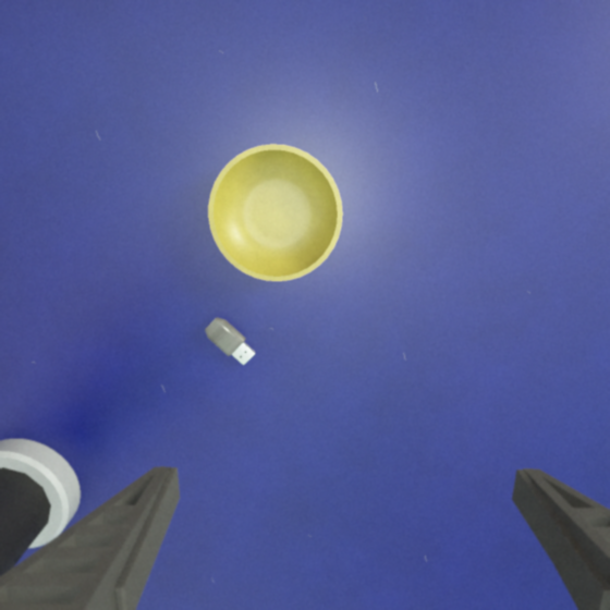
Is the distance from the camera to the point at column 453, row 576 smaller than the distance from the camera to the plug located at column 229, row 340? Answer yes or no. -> No.
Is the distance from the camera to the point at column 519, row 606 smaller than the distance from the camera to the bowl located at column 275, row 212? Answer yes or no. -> No.
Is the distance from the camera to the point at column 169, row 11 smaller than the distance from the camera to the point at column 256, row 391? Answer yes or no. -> Yes.
